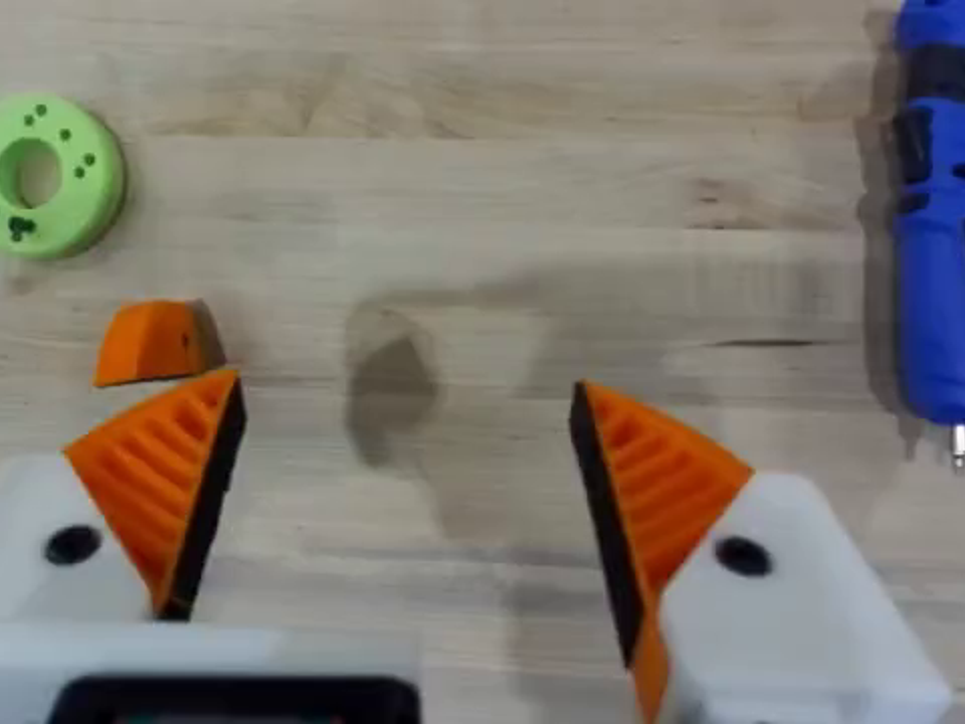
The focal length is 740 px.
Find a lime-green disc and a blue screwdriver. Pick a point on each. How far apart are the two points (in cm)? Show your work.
Lime-green disc: pixel (31, 121), depth ≈ 39.7 cm
Blue screwdriver: pixel (955, 119), depth ≈ 33.8 cm
Gap across the image ≈ 45.4 cm
Depth gap = 39.7 - 33.8 = 5.9 cm
Distance = sqrt(gap across the image^2 + depth gap^2) = sqrt(45.4^2 + 5.9^2) = 45.8 cm
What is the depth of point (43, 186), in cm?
40.8
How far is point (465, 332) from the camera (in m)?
0.393
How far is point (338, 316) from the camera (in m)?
0.399
